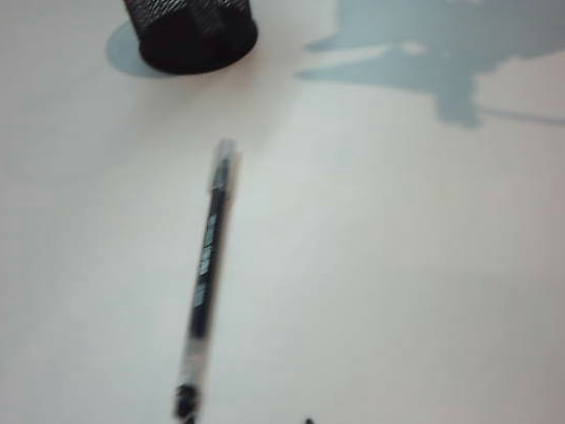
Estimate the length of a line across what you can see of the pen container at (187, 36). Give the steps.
Actual size ~ 7.9 cm
Edges: (138, 37), (256, 37)
Apparent size = 256 - 138 = 118 px
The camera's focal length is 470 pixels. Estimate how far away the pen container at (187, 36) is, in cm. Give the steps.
Distance from the camera = focal length * actual size / apparent size = 470 * 7.9 / 118 = 31.5 cm
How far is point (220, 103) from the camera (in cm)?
29.4
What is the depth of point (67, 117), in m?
0.295
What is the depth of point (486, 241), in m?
0.218
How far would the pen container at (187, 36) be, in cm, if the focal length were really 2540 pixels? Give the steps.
Distance from the camera = focal length * actual size / apparent size = 2540 * 7.9 / 118 = 170.1 cm
